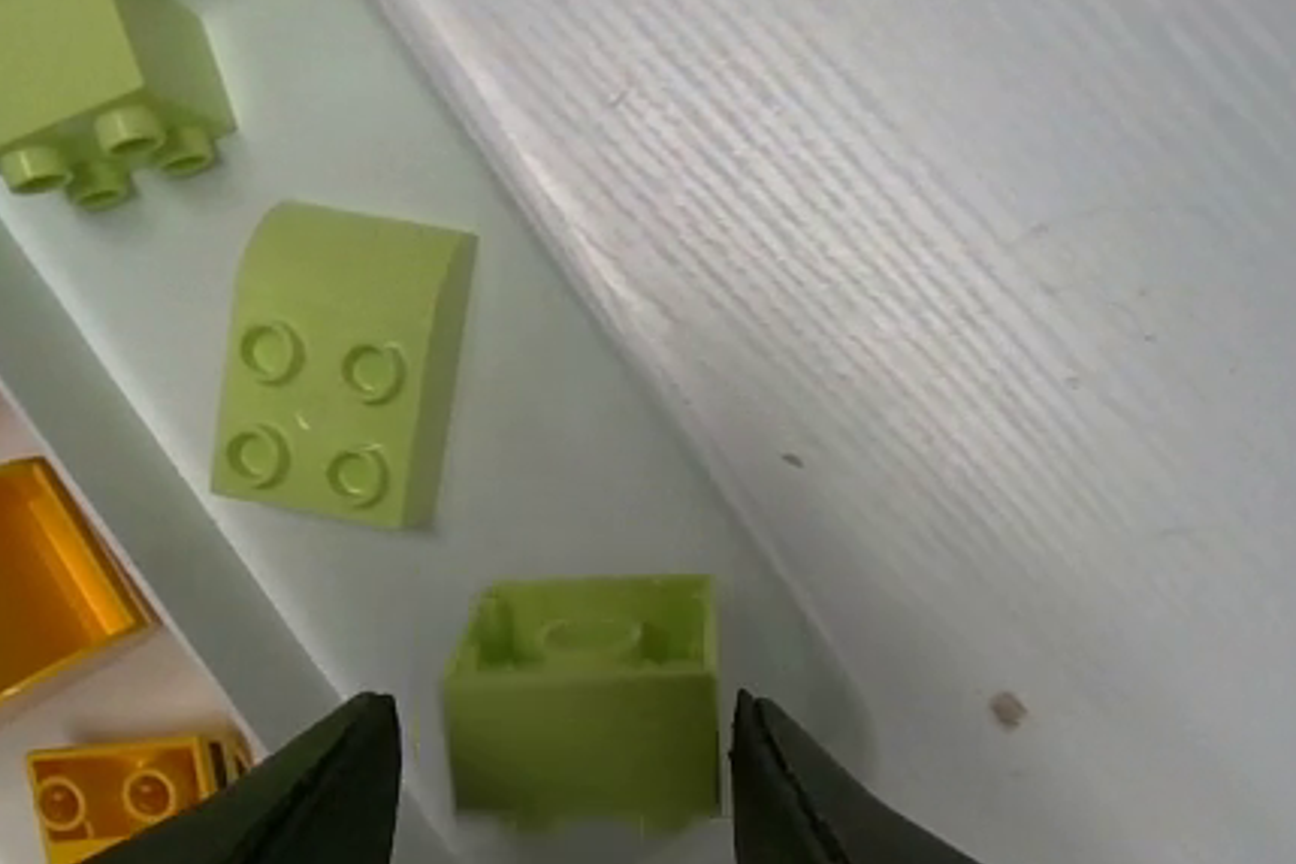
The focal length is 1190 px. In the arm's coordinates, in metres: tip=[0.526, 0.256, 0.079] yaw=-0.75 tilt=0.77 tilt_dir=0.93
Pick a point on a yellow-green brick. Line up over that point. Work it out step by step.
Yellow-green brick: at (587, 705)
Going straight down, the gripper lands at: (564, 723)
Gap right in the image: about 0.003 m
Gap up in the image: about 0.003 m
Image right, in the arm's axes = (cos(yaw), sin(yaw)) = (cos(-0.75), sin(-0.75)) = (0.732, -0.682)
Image up, in the arm's axes = (-sin(yaw), cos(yaw)) = (0.682, 0.732)
Move = gap right * image right + gap up * image up = 0.003 * (0.732, -0.682) + 0.003 * (0.682, 0.732) = (0.004, 0.000) m
Target = tip + move = (0.526, 0.256) + (0.004, 0.000) = (0.530, 0.256) m
Distance to move = sqrt(0.004^2 + 0.000^2) = 0.004 m
Already lined up (within 0.02 m)? 0.004 < 0.02, so yes
